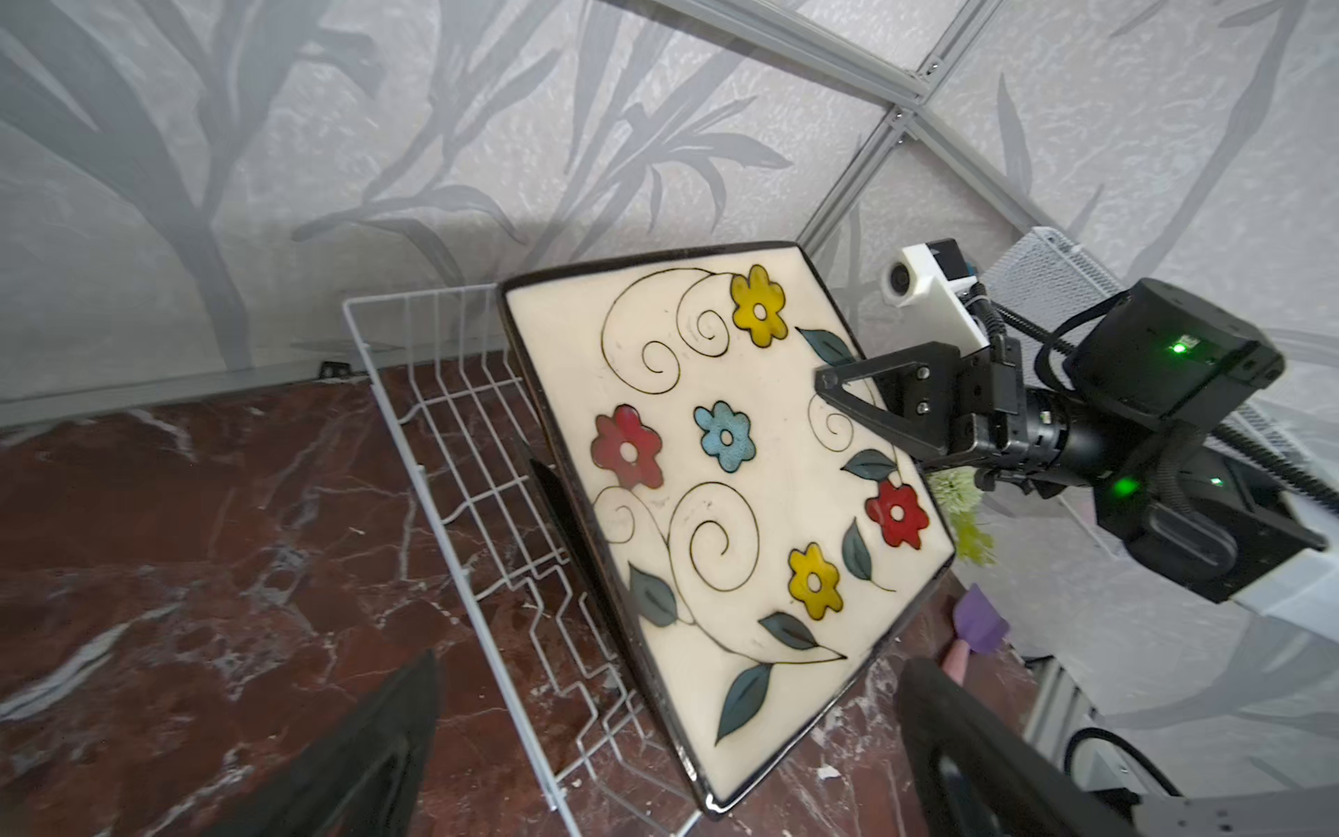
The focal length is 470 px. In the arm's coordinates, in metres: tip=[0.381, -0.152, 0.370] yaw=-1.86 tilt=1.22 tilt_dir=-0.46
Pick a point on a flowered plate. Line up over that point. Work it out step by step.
Flowered plate: at (769, 547)
Where the gripper would land: (448, 808)
Error right in the picture ≈ 0.089 m
Error up in the picture ≈ 0.077 m
Picture right, in the arm's axes = (cos(yaw), sin(yaw)) = (cos(-1.86), sin(-1.86)) = (-0.285, -0.958)
Picture up, in the arm's axes = (-sin(yaw), cos(yaw)) = (0.958, -0.285)
Move = error right * picture right + error up * picture up = 0.089 * (-0.285, -0.958) + 0.077 * (0.958, -0.285) = (0.048, -0.107) m
Goal = tip + move = (0.381, -0.152) + (0.048, -0.107) = (0.429, -0.259) m
Distance to move = sqrt(0.048^2 + (-0.107)^2) = 0.117 m
Lined up to begin with (within 0.02 m)? 0.117 >= 0.02, so no
